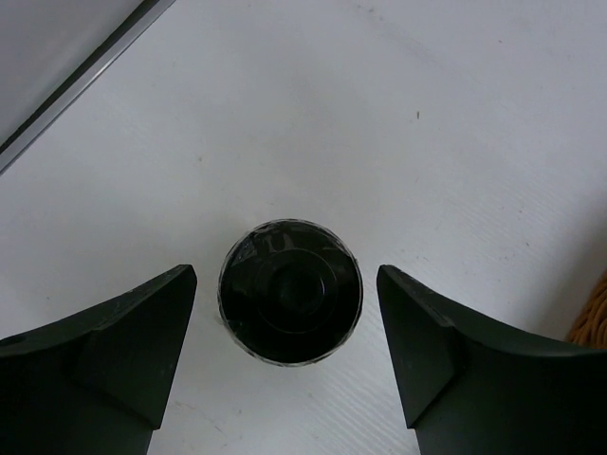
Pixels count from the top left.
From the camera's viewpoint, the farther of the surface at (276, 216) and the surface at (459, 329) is the surface at (276, 216).
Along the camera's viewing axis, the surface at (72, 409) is 7 centimetres out.
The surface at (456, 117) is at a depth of 27 centimetres.
